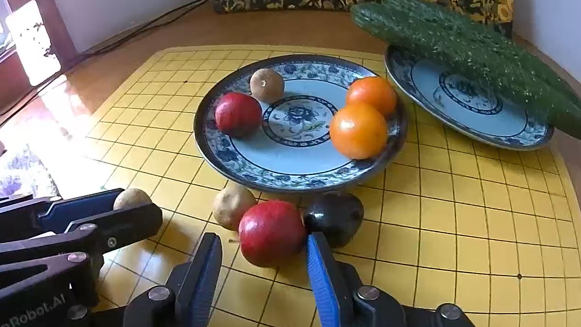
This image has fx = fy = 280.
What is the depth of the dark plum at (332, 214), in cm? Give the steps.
Actual size ≈ 2.5 cm
Edge pixels: (312, 201), (357, 230)
Size in pixels = √((357 − 312)² + (230 − 201)²) = 54 px
Distance from the camera = focal length × actual size / size in pixels = 280 × 2.5 / 54 = 13.0 cm
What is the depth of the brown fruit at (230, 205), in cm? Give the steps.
Actual size ≈ 2.4 cm
Edge pixels: (218, 224), (244, 186)
Size in pixels = √((244 − 218)² + (224 − 186)²) = 46 px
Distance from the camera = focal length × actual size / size in pixels = 280 × 2.4 / 46 = 14.6 cm
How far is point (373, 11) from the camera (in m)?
0.213
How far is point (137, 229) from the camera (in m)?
0.126
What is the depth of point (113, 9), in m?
0.416
